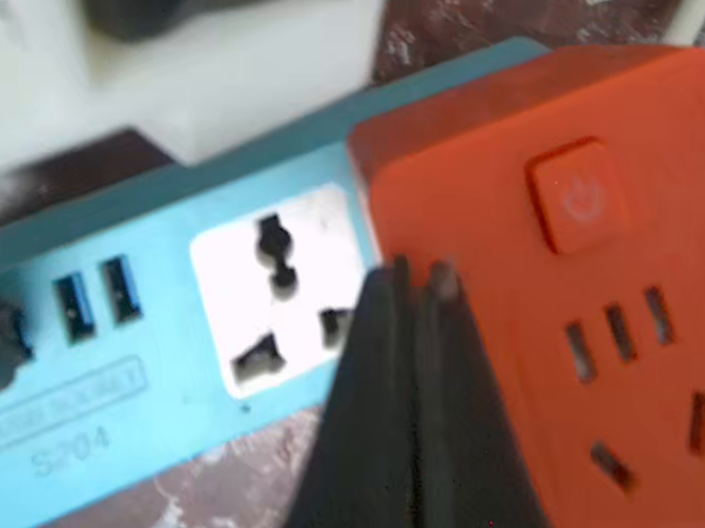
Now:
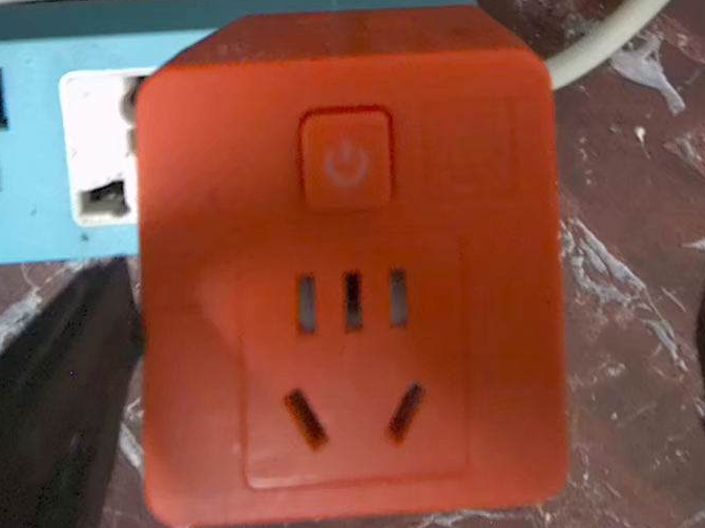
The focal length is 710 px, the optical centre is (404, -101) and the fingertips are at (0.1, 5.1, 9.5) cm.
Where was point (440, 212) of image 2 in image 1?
[672, 218]
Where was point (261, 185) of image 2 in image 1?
[506, 249]
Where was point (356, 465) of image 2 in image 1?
[670, 492]
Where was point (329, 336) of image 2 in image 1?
[609, 375]
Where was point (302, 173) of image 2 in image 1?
[545, 223]
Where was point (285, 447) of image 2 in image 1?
[602, 502]
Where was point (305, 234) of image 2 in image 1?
[559, 283]
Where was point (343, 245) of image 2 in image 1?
[596, 281]
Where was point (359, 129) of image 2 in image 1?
[585, 162]
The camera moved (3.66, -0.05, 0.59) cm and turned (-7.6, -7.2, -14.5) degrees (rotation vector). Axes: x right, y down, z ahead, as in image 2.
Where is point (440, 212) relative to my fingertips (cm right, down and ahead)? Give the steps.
In image 1: (672, 218)
Lens distortion: small
Without the rotation = (672, 218) rotated by (7.6, 7.2, 14.5) degrees = (682, 190)
Shift in x = 682 - 440 = 242 px
Pixels from centre = 682 - 404 = 278 px
Depth = (focal length · move right - pixels from centre · move ahead) / shift = (710 · 3.66 - 278 · 0.59) / 242 = (2598.6 - 164.02) / 242 = 2434.58 / 242 = 10.1 cm
Right of the camera ≈ 0.5 cm
Down from the camera ≈ 4.2 cm
From the fingertips = (right, down, depth) - fingertips = (0.5, 4.2, 10.1) - (0.1, 5.1, 9.5) = (0.4, -0.9, 0.6) cm
Between the fingers? maybe
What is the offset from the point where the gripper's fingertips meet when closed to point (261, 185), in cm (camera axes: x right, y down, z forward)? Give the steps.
In image 1: (506, 249)
Lens distortion: small
Without the rotation = (506, 249) rotated by (7.6, 7.2, 14.5) degrees = (513, 169)
Shift in x = 513 - 261 = 252 px
Pixels from centre = 513 - 404 = 109 px
Depth = (focal length · move right - pixels from centre · move ahead) / shift = (710 · 3.66 - 109 · 0.59) / 252 = (2598.6 - 64.31) / 252 = 2534.29 / 252 = 10.1 cm
Right of the camera ≈ -2.0 cm
Down from the camera ≈ 3.8 cm
From the fingertips = (right, down, depth) - fingertips = (-2.0, 3.8, 10.1) - (0.1, 5.1, 9.5) = (-2.1, -1.3, 0.6) cm
Between the fingers? maybe
